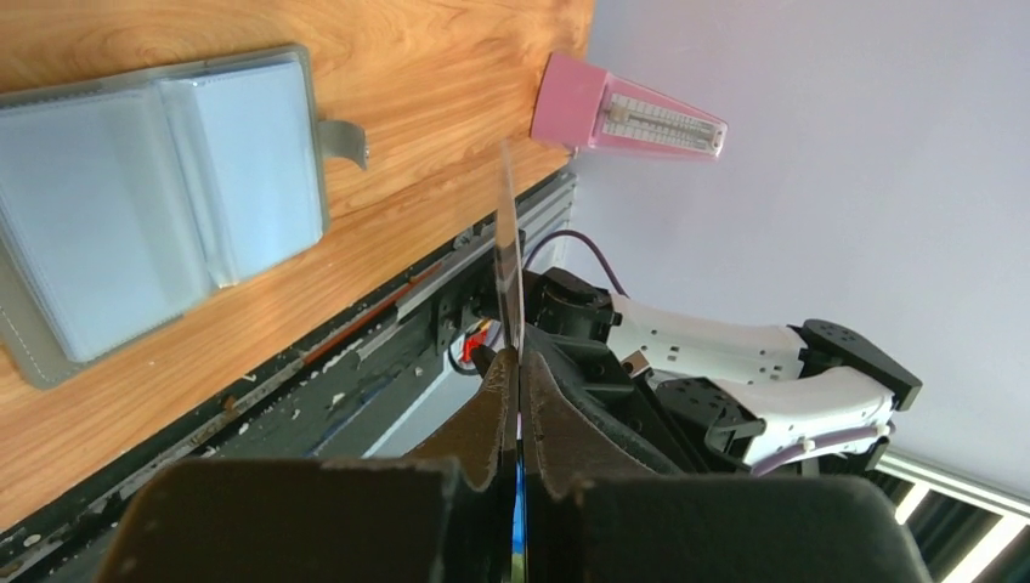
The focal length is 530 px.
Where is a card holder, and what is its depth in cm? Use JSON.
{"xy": [162, 182], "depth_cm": 20.7}
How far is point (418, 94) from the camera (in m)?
0.37
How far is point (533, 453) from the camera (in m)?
0.08
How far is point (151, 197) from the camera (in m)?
0.20
